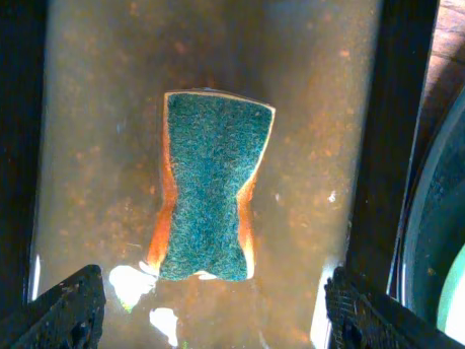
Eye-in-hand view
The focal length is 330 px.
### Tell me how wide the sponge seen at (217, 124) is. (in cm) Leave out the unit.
4.3

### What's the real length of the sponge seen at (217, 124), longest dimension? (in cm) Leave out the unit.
8.3

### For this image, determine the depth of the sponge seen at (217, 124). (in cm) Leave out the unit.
14.6

